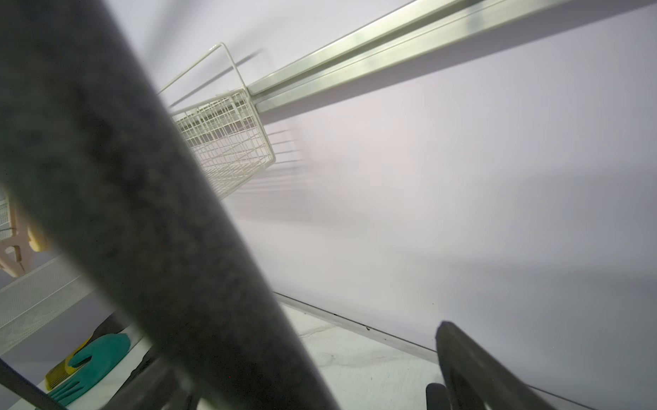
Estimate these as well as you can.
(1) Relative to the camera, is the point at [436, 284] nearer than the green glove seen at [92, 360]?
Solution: yep
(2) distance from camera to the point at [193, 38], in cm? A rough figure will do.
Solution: That's 29 centimeters.
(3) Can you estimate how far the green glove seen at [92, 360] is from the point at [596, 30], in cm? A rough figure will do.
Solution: Around 94 centimeters.
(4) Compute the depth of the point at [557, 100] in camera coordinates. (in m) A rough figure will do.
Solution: Roughly 0.16 meters.
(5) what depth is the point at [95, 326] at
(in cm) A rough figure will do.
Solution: It's 69 centimeters away.
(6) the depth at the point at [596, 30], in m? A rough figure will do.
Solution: 0.14 meters from the camera.
